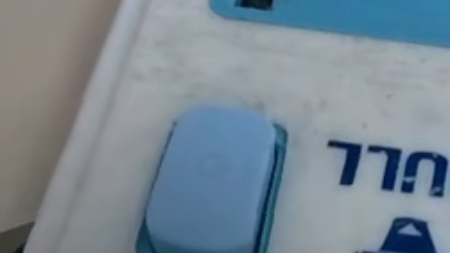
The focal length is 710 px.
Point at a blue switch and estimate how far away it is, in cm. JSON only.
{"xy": [216, 183], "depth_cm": 7.4}
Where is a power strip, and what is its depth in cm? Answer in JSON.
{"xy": [307, 246], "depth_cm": 7.3}
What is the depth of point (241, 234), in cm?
7.1
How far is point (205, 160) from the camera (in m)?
0.07
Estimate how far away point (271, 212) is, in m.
0.07
